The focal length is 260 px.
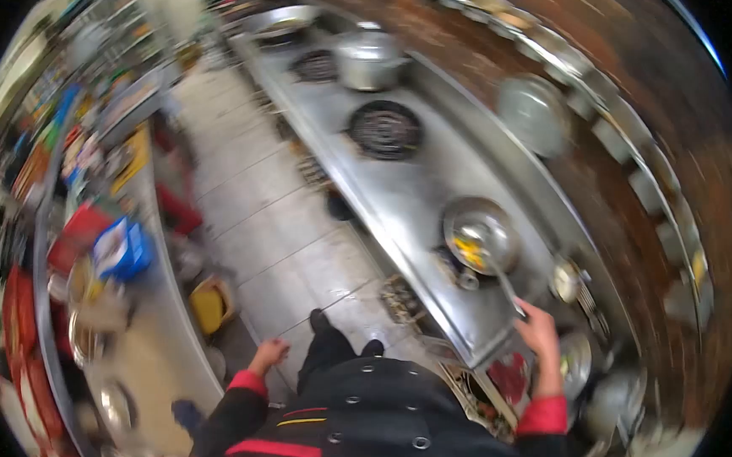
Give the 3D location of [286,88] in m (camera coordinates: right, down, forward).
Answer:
(-0.399, -0.711, 1.137)

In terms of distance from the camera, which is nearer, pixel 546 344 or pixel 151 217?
pixel 546 344

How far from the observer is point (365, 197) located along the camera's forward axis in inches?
36.60

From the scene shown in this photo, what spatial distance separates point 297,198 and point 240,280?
28.21 inches

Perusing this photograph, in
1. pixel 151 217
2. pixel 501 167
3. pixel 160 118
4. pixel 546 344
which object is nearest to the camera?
pixel 546 344

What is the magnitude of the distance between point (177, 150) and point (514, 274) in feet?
6.904

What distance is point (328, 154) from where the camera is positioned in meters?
0.963

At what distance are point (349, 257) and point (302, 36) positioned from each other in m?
1.472

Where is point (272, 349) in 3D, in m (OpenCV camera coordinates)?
(-0.253, 0.326, 0.617)

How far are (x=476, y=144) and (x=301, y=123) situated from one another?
0.771 metres

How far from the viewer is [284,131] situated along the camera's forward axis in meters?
1.408

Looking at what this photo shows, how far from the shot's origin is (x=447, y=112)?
3.475 ft

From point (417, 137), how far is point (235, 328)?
50.90 inches

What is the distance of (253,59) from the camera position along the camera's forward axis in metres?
1.276

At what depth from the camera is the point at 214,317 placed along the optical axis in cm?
105.8

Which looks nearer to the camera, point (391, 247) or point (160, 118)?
point (391, 247)

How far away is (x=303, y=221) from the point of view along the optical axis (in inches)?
68.24

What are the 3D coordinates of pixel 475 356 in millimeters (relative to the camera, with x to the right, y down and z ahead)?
(357, 409, 715)

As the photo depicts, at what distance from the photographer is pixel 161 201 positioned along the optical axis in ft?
3.827

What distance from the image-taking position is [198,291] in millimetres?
1080

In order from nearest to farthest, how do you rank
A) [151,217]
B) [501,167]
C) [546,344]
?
[546,344] < [151,217] < [501,167]

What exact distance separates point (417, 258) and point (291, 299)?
3.206 feet

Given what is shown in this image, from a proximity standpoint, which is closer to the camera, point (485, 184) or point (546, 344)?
point (546, 344)
